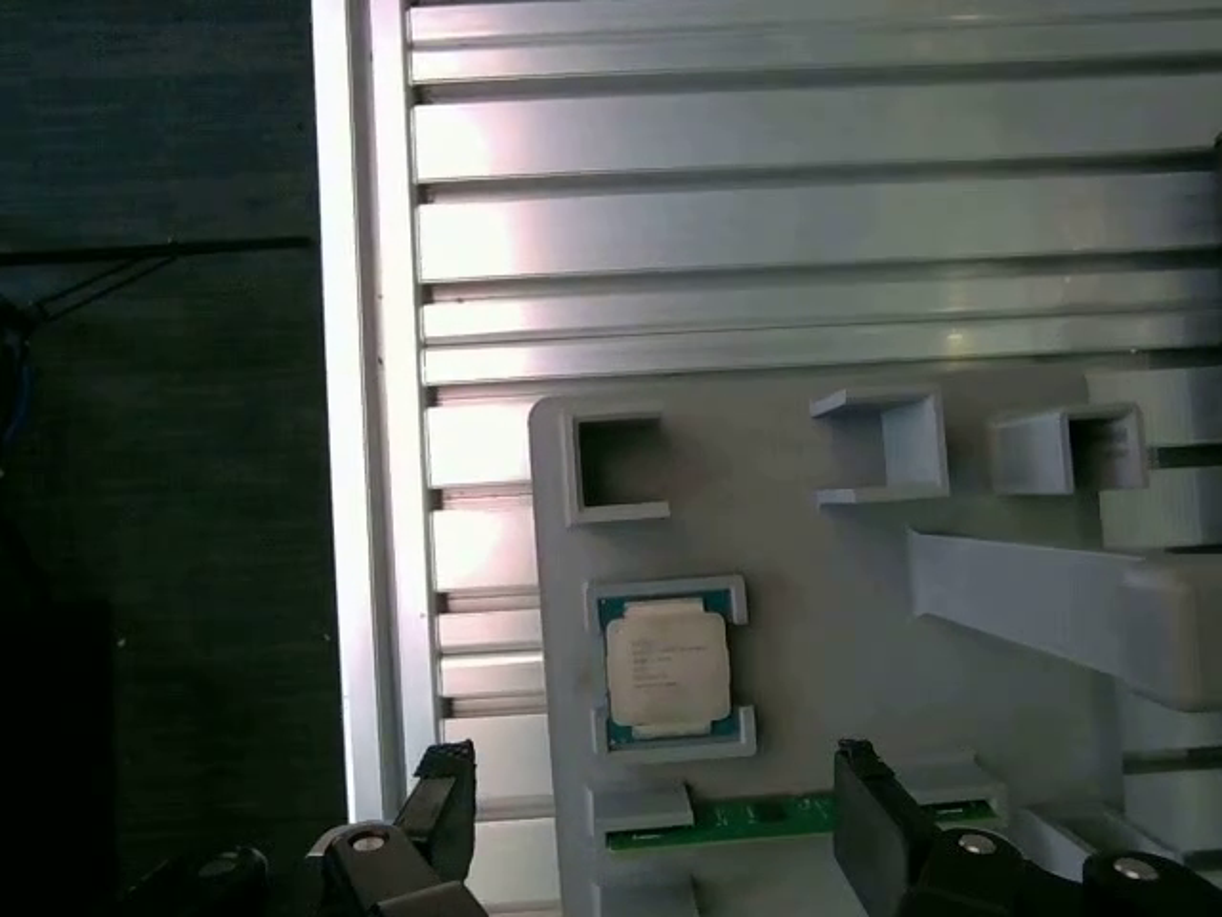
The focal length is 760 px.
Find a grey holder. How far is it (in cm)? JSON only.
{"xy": [1083, 447], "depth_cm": 27.2}
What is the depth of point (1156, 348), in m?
0.301
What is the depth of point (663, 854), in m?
0.282
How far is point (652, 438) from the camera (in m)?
0.289
